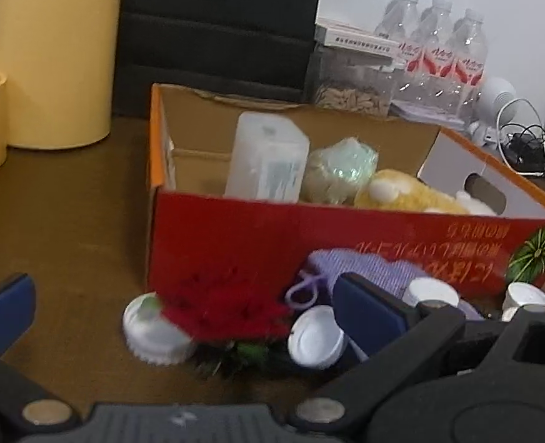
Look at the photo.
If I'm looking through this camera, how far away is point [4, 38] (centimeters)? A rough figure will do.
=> 35 centimeters
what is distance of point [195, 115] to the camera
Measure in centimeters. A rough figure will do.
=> 44 centimeters
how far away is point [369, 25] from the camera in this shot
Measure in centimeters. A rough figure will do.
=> 66 centimeters
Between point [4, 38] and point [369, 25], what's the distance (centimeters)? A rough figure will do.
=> 52 centimeters
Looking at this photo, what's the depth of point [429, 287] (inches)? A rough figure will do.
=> 9 inches
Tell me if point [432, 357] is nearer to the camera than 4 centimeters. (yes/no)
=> No
